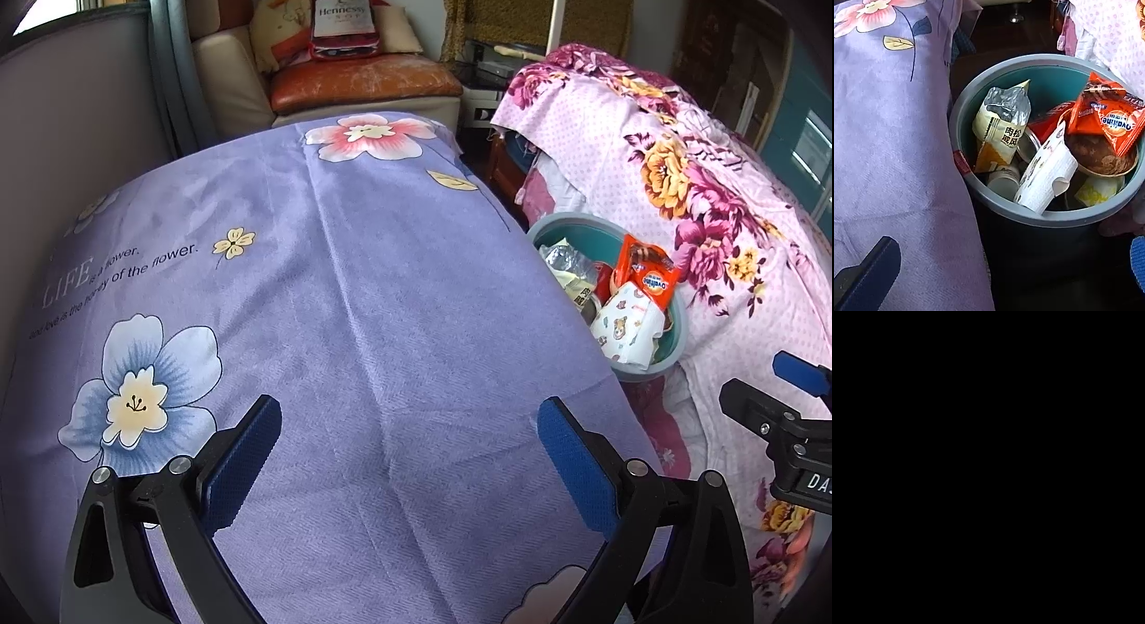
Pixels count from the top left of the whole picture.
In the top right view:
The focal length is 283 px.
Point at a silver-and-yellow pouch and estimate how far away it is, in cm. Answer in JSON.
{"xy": [1000, 125], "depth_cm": 30.8}
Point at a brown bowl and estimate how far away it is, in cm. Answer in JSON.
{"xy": [1101, 155], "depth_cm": 33.7}
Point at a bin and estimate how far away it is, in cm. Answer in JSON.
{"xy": [974, 84], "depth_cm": 34.2}
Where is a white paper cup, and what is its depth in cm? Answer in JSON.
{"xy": [1048, 171], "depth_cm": 24.8}
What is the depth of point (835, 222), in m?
0.19
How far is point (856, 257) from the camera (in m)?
0.18
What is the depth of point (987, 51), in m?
1.09
